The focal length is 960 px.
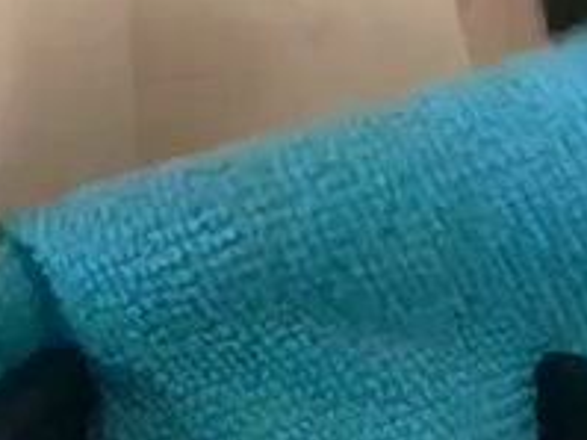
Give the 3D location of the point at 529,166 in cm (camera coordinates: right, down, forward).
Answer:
(2.7, -0.6, 11.3)

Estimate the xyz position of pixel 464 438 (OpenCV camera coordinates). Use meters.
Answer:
(0.019, 0.025, 0.109)

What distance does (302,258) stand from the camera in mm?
108

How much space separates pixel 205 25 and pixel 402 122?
1.30 inches

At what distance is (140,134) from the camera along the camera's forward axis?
0.411 feet

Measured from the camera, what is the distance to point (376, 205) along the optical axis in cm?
11.0

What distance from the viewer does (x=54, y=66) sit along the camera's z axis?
0.13m

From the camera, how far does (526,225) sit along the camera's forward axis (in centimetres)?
11.2

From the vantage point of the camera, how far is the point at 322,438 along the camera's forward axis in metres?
0.11

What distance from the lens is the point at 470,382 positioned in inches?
4.39

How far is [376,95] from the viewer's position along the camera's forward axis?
130 millimetres

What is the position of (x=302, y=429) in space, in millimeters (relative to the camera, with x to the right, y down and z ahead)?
(1, 23, 107)

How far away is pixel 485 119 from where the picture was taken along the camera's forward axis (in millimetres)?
115
